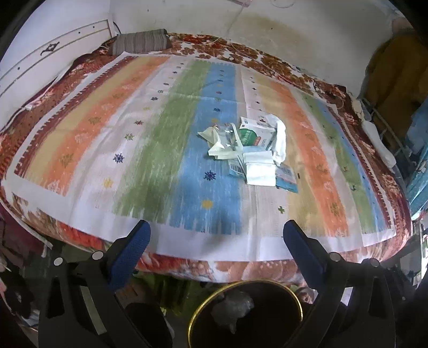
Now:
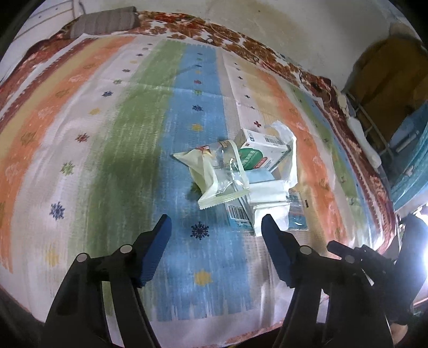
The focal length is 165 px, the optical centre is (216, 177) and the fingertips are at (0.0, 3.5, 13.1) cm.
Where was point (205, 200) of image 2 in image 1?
[212, 151]
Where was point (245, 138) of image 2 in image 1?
[241, 121]
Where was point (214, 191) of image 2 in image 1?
[218, 147]
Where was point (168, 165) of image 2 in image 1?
[194, 139]
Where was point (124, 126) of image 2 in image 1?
[167, 118]
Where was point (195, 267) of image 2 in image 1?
[203, 196]
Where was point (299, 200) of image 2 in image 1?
[292, 173]
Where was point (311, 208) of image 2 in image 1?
[303, 180]
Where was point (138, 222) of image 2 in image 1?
[172, 166]
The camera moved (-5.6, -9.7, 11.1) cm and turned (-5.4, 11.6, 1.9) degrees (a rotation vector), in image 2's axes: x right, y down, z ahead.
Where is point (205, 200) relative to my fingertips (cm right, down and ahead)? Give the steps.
Same point in image 1: (212, 151)
Lens distortion: small
Without the rotation = (212, 151) rotated by (5.4, -11.6, -1.9) degrees = (176, 135)
Parallax in y = 135 - 200 = -65 px
Pixels from centre = 135 - 177 = -42 px
Depth = (focal length * move down - pixels from centre * move ahead) / parallax = (165 * (-9.7) - (-42) * 11.1) / (-65) = (-1600.5 - (-466.2)) / (-65) = -1134.3 / (-65) = 17.5 cm
Right of the camera = (x - centre x) * depth / focal length = (205 - 216) * 17.5 / 165 = -1.2 cm
Down from the camera = (y - centre y) * depth / focal length = (200 - 177) * 17.5 / 165 = 2.4 cm
From the fingertips = (right, down, depth) - fingertips = (-1.2, 2.4, 17.5) - (0.0, 3.5, 13.1) = (-1.2, -1.1, 4.4) cm
Would closing now pinch that exact spot? no
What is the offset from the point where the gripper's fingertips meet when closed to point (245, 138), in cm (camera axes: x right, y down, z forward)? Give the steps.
Same point in image 1: (241, 121)
Lens distortion: small
Without the rotation = (241, 121) rotated by (5.4, -11.6, -1.9) degrees = (205, 103)
Parallax in x = 205 - 245 = -40 px
Pixels from centre = 205 - 216 = -11 px
Depth = (focal length * move right - pixels from centre * move ahead) / parallax = (165 * (-5.6) - (-11) * 11.1) / (-40) = (-924 - (-122.1)) / (-40) = -801.9 / (-40) = 20.0 cm
Right of the camera: about 3.7 cm
Down from the camera: about -4.8 cm
From the fingertips = (right, down, depth) - fingertips = (3.7, -4.8, 20.0) - (0.0, 3.5, 13.1) = (3.7, -8.3, 6.9) cm
Would closing now pinch that exact spot? no
